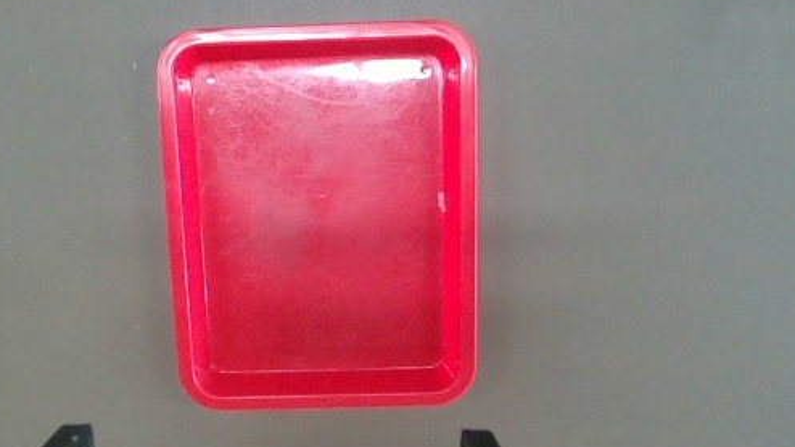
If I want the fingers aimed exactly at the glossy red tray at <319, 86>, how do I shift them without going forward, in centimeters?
1.0 centimetres right, 12.9 centimetres up
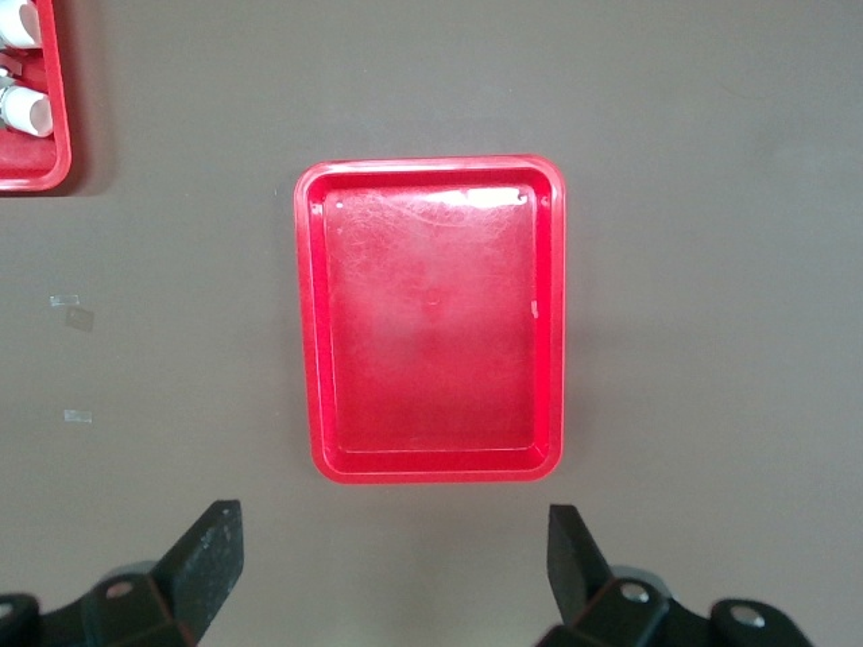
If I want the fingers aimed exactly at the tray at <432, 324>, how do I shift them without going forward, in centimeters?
1.2 centimetres right, 1.5 centimetres up
